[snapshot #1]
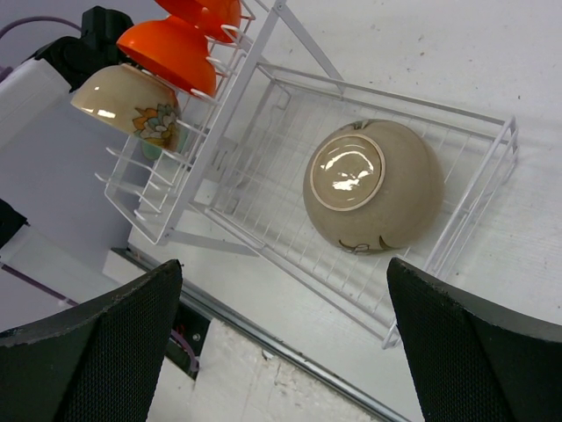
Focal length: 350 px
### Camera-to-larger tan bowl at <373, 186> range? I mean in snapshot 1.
37.6 cm

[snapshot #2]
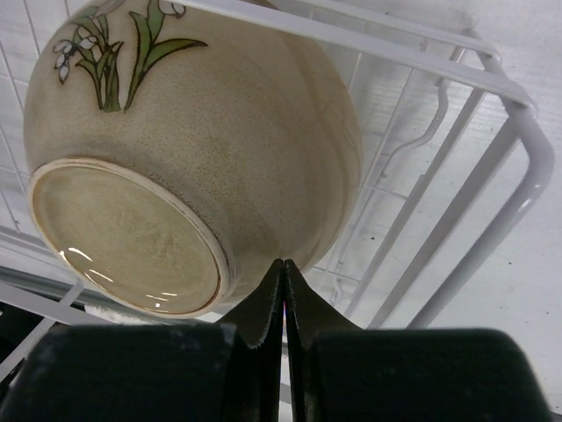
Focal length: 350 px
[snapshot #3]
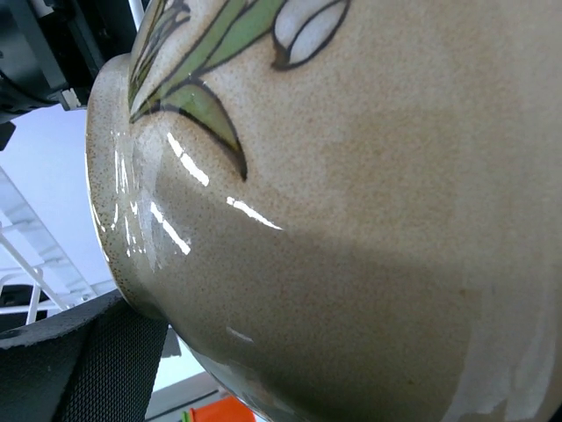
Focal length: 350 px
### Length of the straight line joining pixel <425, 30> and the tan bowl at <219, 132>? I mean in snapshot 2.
13.4 cm

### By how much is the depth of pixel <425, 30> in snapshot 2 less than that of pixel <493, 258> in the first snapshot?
23.4 cm

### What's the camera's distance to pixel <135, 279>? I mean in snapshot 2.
16.1 cm

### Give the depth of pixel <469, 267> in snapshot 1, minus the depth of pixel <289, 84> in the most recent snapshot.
36.1 cm

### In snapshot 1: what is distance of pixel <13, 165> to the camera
66.0 cm

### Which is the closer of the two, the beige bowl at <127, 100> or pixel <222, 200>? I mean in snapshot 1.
the beige bowl at <127, 100>

